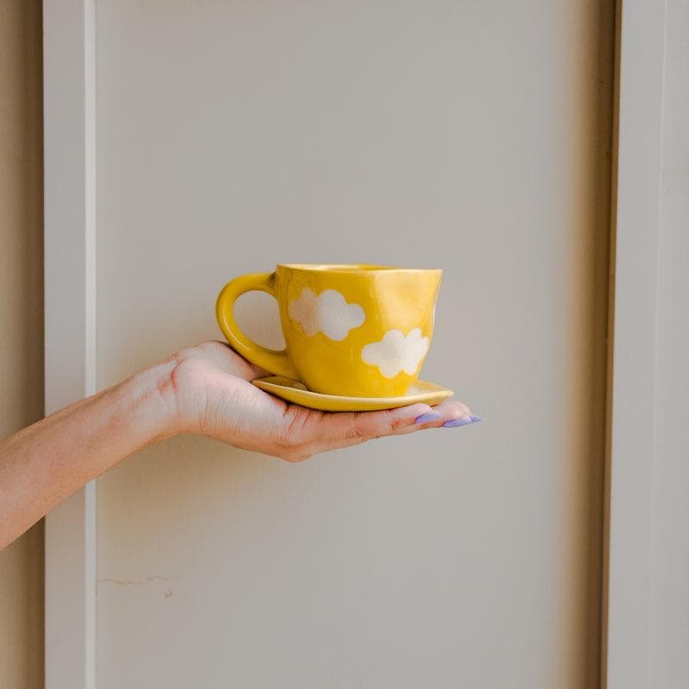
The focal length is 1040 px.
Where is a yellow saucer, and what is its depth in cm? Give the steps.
Position in the image: (350, 403)
Opposite edges: (253, 382), (450, 396)
Size in pixels = √((450 - 253)² + (396 - 382)²) = 197 px
True size ≈ 11.2 cm
Depth = focal length · true size / size in pixels = 1040 · 11.2 / 197 = 59.1 cm
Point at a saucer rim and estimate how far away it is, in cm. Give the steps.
Position in the image: (355, 400)
Opposite edges: (253, 384), (451, 396)
Size in pixels = √((451 - 253)² + (396 - 384)²) = 198 px
True size ≈ 11.2 cm
Depth = focal length · true size / size in pixels = 1040 · 11.2 / 198 = 58.8 cm
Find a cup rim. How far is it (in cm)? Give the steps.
Position in the image: (355, 269)
Opposite edges: (277, 265), (441, 270)
Size in pixels = √((441 - 277)² + (270 - 265)²) = 164 px
True size ≈ 9.9 cm
Depth = focal length · true size / size in pixels = 1040 · 9.9 / 164 = 62.8 cm
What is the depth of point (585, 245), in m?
0.690
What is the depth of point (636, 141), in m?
0.666
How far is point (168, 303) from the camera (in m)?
0.707
